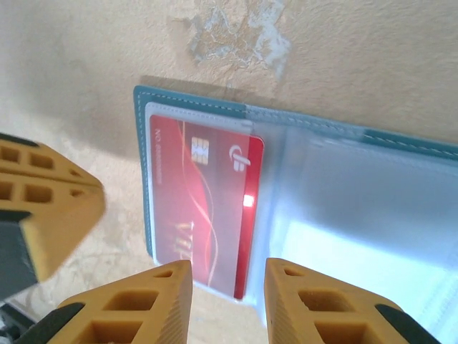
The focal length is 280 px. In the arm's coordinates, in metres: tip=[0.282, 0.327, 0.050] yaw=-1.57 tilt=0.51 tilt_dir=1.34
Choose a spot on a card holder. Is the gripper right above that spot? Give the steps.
Card holder: at (356, 202)
Spot straight below the gripper: (267, 225)
Gap right in the image ≈ 0.032 m
Gap up in the image ≈ 0.017 m
Image right, in the arm's axes = (cos(yaw), sin(yaw)) = (cos(-1.57), sin(-1.57)) = (0.001, -1.000)
Image up, in the arm's axes = (-sin(yaw), cos(yaw)) = (1.000, 0.001)
Move = gap right × image right + gap up × image up = 0.032 × (0.001, -1.000) + 0.017 × (1.000, 0.001) = (0.017, -0.032) m
New position = tip + move = (0.282, 0.327) + (0.017, -0.032) = (0.299, 0.295) m
Distance to move = √(0.017² + (-0.032)²) = 0.036 m
Lined up (within 0.02 m)? 0.036 ≥ 0.02, so no
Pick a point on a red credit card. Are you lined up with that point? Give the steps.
Red credit card: at (205, 168)
Spot straight below the gripper: (267, 225)
Gap right in the image ≈ -0.028 m
Gap up in the image ≈ 0.023 m
Image right, in the arm's axes = (cos(yaw), sin(yaw)) = (cos(-1.57), sin(-1.57)) = (0.001, -1.000)
Image up, in the arm's axes = (-sin(yaw), cos(yaw)) = (1.000, 0.001)
Move = gap right × image right + gap up × image up = -0.028 × (0.001, -1.000) + 0.023 × (1.000, 0.001) = (0.023, 0.028) m
New position = tip + move = (0.282, 0.327) + (0.023, 0.028) = (0.305, 0.355) m
Distance to move = √(0.023² + 0.028²) = 0.036 m
Lined up (within 0.02 m)? 0.036 ≥ 0.02, so no
